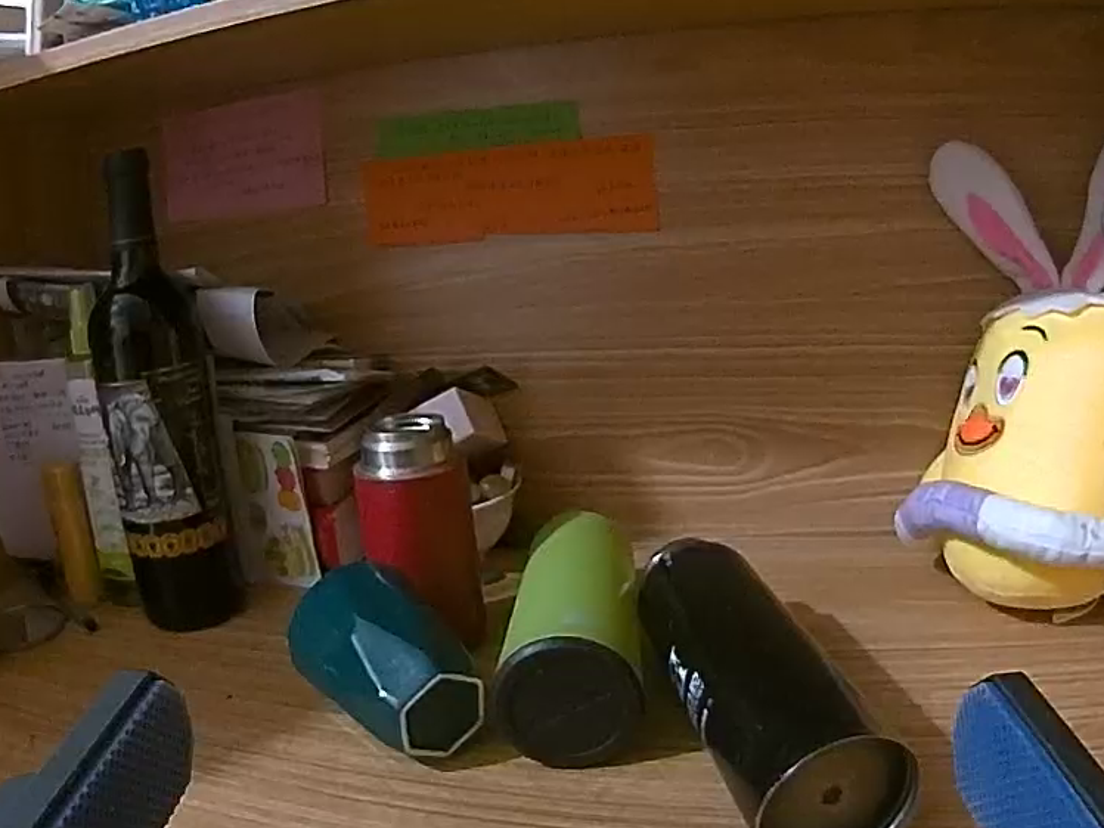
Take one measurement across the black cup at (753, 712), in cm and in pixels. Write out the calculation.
Actual span ≈ 5.7 cm
Opposite edges: (702, 741), (833, 667)
Span in the image = √((833 - 702)² + (741 - 667)²) = 150 px
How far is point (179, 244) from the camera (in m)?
0.67
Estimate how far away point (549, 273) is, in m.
0.60
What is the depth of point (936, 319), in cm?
54.8
